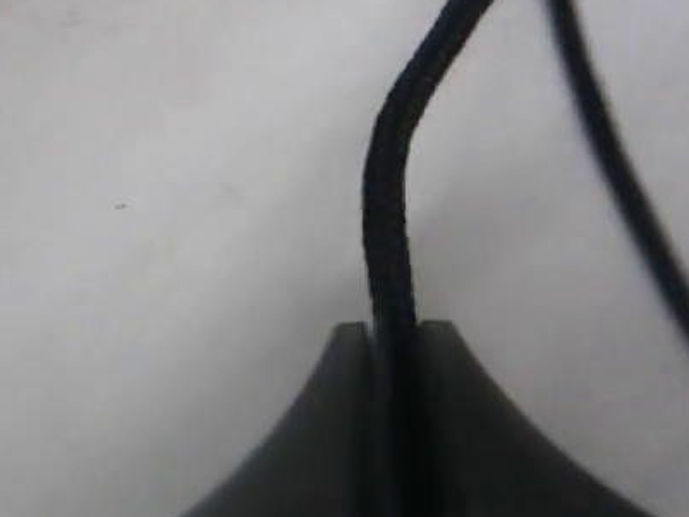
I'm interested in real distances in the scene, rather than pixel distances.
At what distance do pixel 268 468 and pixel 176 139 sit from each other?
142mm

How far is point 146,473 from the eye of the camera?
0.216 m

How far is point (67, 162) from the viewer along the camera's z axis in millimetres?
212

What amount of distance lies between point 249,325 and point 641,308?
95mm

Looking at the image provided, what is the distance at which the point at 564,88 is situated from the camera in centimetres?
19.9

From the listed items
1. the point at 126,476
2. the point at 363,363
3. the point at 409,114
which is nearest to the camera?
the point at 363,363

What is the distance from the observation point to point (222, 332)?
0.695 ft

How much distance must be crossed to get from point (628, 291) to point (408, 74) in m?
0.074

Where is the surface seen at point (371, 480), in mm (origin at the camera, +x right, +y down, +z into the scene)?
(3, 20, 79)

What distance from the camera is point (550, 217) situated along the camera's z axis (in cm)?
20.1

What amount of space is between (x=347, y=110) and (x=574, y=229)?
0.062m

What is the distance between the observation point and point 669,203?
0.198m

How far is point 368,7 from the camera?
0.202 metres

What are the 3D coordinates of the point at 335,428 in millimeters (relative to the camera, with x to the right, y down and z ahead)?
(-1, 17, 87)

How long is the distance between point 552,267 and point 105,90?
0.117 meters

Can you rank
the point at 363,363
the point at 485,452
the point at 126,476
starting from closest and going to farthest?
the point at 485,452 < the point at 363,363 < the point at 126,476

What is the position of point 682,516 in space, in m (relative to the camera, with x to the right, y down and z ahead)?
(0.081, 0.061, 0.203)

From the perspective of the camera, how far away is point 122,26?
20.9cm

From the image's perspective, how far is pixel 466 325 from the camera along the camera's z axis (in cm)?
20.5

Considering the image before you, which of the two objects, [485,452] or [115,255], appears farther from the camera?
[115,255]

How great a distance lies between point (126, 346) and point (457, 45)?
0.109 m

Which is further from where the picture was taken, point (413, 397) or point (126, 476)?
point (126, 476)

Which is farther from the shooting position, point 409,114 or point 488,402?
point 409,114
